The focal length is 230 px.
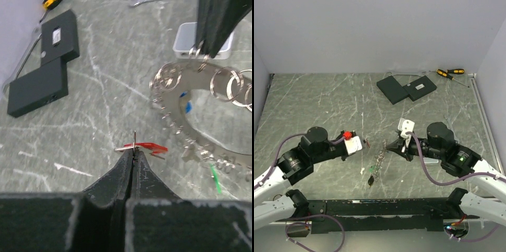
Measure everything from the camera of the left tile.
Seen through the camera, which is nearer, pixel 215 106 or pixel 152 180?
pixel 152 180

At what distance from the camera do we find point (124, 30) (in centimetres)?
54.0

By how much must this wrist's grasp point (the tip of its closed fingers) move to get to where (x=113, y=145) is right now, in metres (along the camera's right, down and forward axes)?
(-0.029, 0.018, 0.280)

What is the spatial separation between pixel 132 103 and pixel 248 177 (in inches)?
9.59

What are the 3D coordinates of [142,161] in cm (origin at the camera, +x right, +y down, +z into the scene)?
(0.8, 1.8, 11.6)

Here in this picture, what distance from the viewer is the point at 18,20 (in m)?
0.658

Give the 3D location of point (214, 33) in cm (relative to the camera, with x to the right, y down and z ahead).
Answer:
(5.4, -5.6, 13.3)

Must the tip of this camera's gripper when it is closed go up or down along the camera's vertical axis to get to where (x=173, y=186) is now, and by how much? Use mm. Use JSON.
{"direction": "down", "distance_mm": 77}

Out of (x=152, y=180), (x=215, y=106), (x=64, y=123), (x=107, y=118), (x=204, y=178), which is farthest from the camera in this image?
(x=64, y=123)

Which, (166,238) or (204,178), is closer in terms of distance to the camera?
(166,238)

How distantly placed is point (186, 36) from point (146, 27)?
0.122 metres

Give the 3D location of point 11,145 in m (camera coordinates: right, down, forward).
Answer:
(-0.266, 0.046, 0.551)

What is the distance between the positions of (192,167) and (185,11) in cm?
34.1

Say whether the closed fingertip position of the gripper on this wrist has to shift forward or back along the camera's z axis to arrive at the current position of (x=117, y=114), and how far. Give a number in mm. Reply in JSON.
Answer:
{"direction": "forward", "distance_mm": 304}

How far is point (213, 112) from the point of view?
36.8 cm

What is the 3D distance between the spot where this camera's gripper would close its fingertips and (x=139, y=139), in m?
0.262

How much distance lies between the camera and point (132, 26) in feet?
1.747

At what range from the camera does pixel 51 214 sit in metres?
0.033

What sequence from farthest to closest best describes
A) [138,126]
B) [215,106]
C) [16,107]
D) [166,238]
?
[16,107]
[138,126]
[215,106]
[166,238]

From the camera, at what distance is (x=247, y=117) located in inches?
13.44

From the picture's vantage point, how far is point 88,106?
0.494 m

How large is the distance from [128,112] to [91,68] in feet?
0.542

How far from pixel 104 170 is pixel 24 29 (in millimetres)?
510

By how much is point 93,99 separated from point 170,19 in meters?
0.243

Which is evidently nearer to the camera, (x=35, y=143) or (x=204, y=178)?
(x=204, y=178)

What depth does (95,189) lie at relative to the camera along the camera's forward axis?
83mm

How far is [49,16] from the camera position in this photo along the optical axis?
70.1 cm
